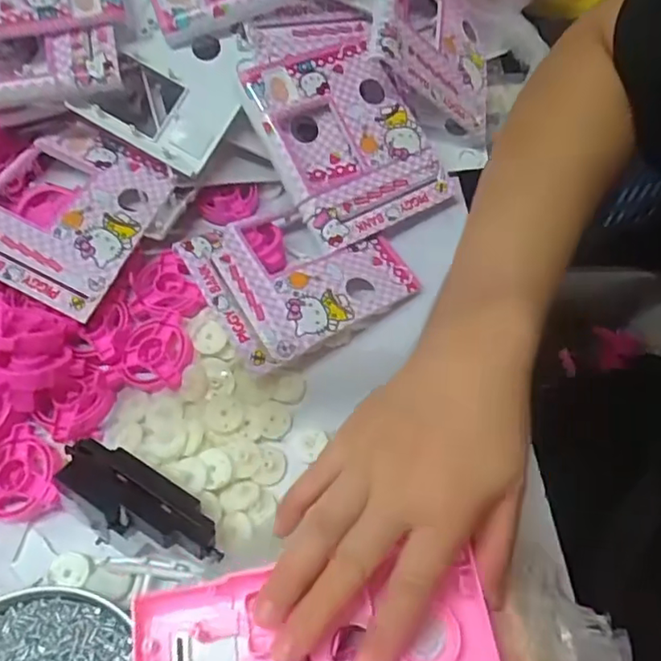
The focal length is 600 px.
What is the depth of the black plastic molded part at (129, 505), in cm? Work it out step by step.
Opposite edges: (66, 452), (222, 556)
Physical size: about 10.4 cm
Size in the image = sqrt((222 - 66)^2 + (556 - 452)^2) = 187 px
Distance from the camera = focal length * physical size / size in the image = 600 * 10.4 / 187 = 33.4 cm
